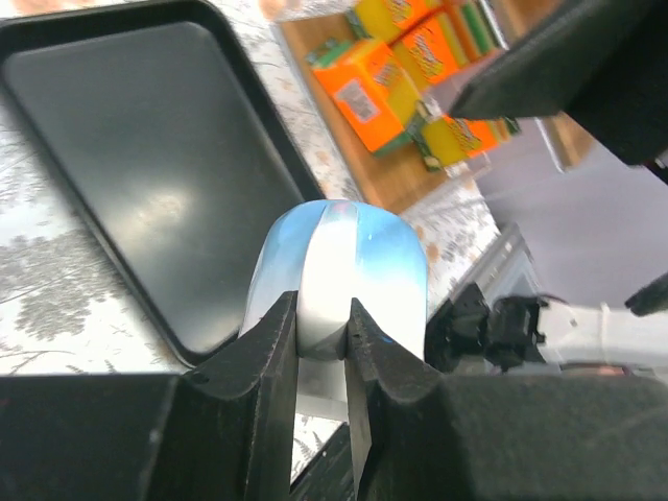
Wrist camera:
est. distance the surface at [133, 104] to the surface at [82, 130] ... 5.5cm
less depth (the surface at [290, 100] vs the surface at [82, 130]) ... the surface at [82, 130]
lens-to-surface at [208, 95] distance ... 44.5cm
